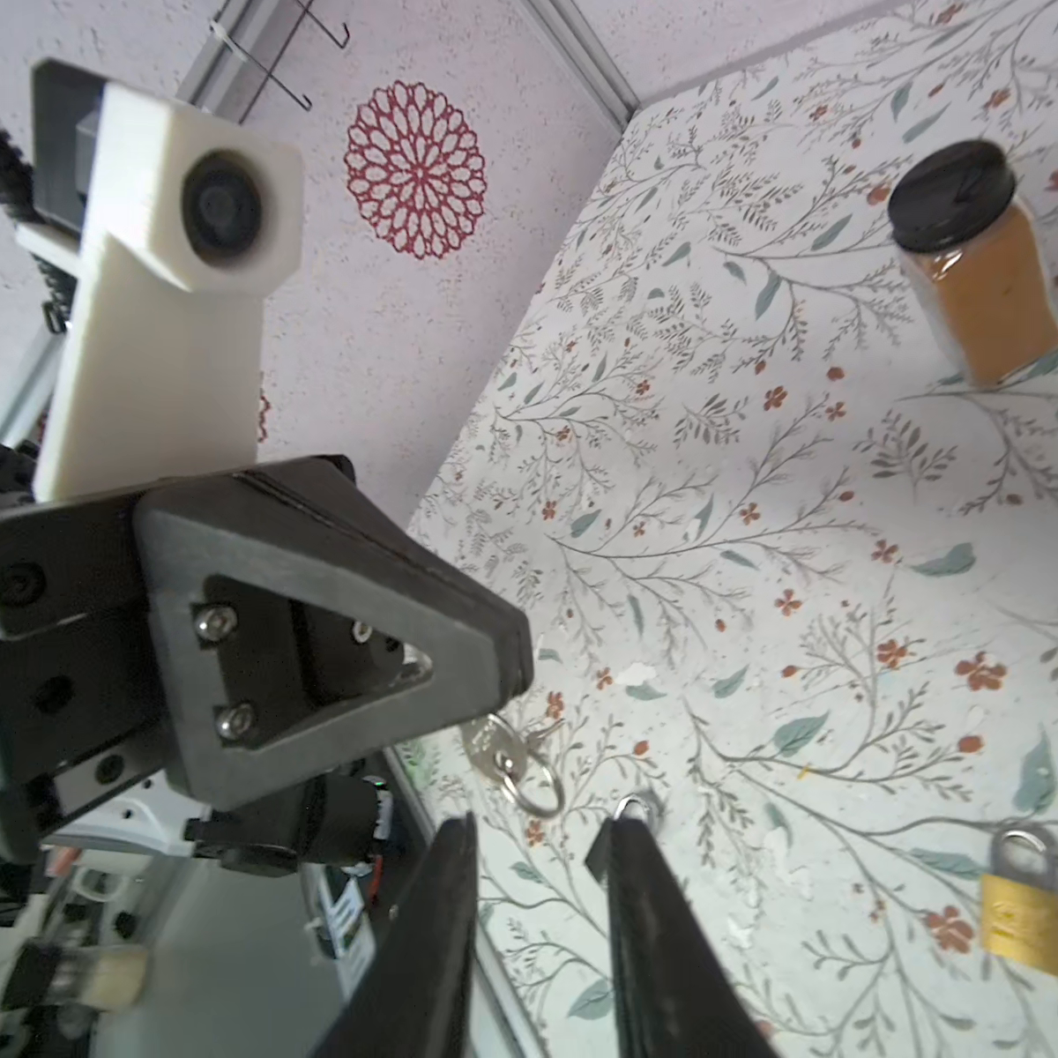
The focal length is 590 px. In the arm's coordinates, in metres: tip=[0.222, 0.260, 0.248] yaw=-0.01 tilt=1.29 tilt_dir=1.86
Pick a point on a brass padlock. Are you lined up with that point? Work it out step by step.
Brass padlock: at (1023, 923)
Where the gripper would land if lowered vertically: (976, 956)
Gap right in the picture ≈ 0.021 m
Gap up in the picture ≈ 0.007 m
Picture right, in the arm's axes = (cos(yaw), sin(yaw)) = (cos(-0.01), sin(-0.01)) = (1.000, -0.010)
Picture up, in the arm's axes = (-sin(yaw), cos(yaw)) = (0.010, 1.000)
Move = gap right * picture right + gap up * picture up = 0.021 * (1.000, -0.010) + 0.007 * (0.010, 1.000) = (0.021, 0.007) m
New position = tip + move = (0.222, 0.260) + (0.021, 0.007) = (0.243, 0.267) m
Distance to move = sqrt(0.021^2 + 0.007^2) = 0.022 m
Lined up (within 0.02 m)? 0.022 >= 0.02, so no
